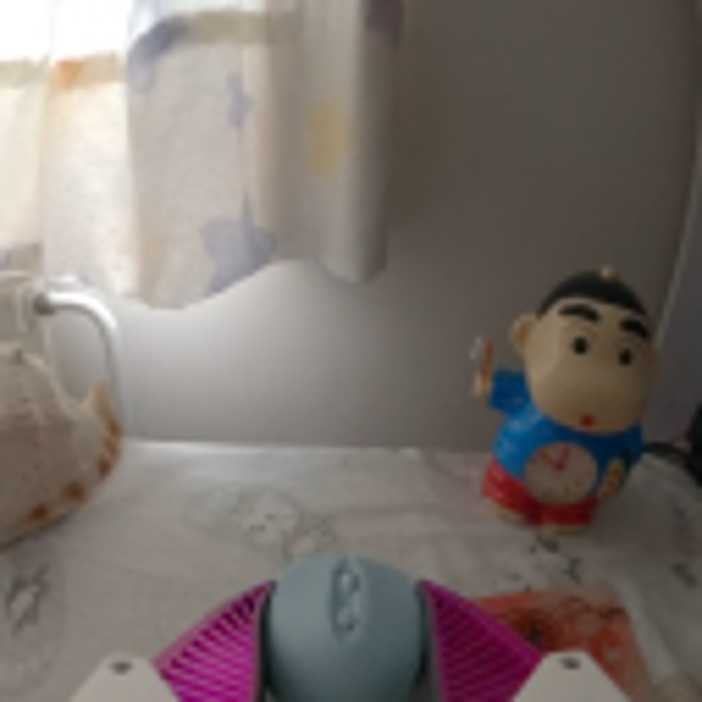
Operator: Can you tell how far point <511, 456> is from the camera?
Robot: 37.8 cm.
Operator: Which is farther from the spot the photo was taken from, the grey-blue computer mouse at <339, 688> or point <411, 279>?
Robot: Point <411, 279>.
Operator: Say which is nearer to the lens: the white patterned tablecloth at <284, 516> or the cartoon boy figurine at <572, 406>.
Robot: The cartoon boy figurine.
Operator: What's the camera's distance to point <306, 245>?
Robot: 58.6 cm.
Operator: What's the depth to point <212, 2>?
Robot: 38.4 cm.
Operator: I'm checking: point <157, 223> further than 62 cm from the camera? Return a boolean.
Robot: False
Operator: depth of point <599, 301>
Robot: 31.6 cm.
